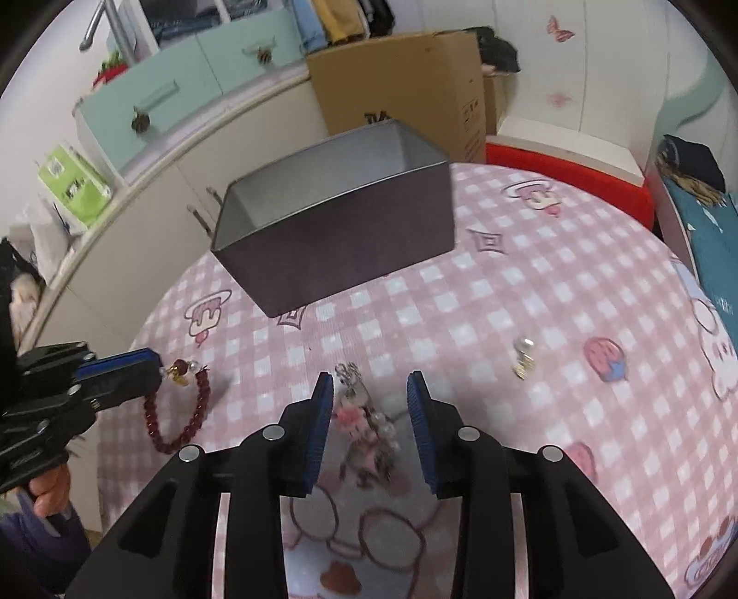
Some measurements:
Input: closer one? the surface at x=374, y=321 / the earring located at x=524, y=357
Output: That would be the earring located at x=524, y=357.
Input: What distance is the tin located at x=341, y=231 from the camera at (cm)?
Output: 15.2 centimeters from the camera.
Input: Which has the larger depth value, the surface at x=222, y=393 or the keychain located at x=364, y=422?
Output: The surface at x=222, y=393 is the more distant one.
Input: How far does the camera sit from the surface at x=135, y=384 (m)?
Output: That's 0.099 meters.
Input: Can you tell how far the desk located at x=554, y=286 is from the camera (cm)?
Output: 15.2 centimeters from the camera.
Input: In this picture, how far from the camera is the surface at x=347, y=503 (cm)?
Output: Approximately 11.5 centimeters.
